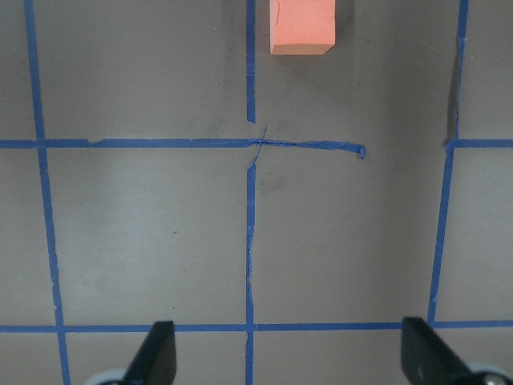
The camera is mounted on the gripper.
Input: how far left-right is the orange block relative to the hand
Tell me briefly.
Output: About 2.8 cm to the right, I think.
Input: From the hand camera, give the orange block's vertical offset from the gripper centerline. Tell me briefly.
Output: 19.9 cm up in the tool frame.
Input: How far ahead of the fingertips, in the direction they point, is the orange block? Tell me briefly.
Output: 21.7 cm in the pointing direction.
